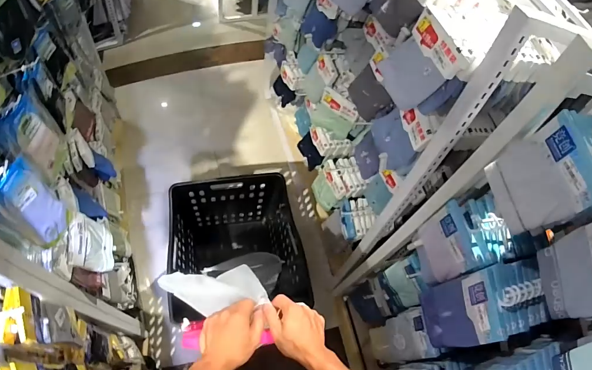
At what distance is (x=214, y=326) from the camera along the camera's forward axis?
519mm

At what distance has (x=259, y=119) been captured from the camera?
2.096 m

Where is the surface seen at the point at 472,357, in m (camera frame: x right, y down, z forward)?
(0.477, 0.425, 0.787)

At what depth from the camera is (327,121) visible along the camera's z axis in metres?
1.188

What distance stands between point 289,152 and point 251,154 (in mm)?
219

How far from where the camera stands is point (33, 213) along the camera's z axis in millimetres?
575

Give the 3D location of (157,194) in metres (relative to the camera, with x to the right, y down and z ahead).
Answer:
(-0.735, 0.031, 1.826)

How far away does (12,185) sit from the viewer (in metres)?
0.505

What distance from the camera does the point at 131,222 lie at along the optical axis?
172.4 centimetres

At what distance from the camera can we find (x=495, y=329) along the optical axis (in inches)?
19.68

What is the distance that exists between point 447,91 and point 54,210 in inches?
31.47

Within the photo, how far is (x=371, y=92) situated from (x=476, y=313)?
1.870 ft

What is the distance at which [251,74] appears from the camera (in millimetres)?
2183

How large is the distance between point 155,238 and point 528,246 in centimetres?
164.8

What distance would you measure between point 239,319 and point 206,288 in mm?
224

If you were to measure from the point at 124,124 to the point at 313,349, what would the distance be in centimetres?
203.9

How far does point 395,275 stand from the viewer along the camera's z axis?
94.6cm

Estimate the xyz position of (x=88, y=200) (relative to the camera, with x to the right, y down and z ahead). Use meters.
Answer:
(-0.608, 0.021, 0.937)
